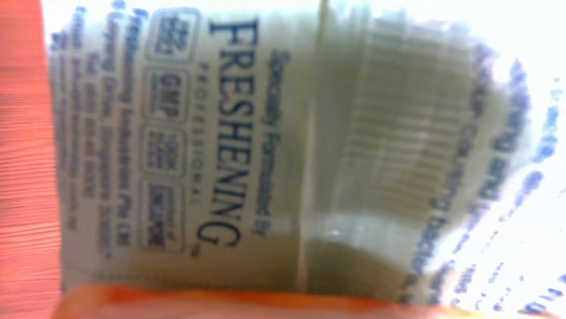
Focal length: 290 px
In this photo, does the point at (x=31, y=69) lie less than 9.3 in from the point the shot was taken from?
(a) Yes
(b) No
b
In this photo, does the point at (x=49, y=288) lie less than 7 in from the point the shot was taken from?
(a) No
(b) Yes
a
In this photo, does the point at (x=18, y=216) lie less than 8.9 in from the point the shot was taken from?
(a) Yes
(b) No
b
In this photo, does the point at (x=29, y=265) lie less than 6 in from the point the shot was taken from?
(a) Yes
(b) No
b
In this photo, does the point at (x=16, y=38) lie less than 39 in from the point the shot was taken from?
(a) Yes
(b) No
a
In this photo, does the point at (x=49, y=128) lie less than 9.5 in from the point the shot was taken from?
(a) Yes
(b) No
b
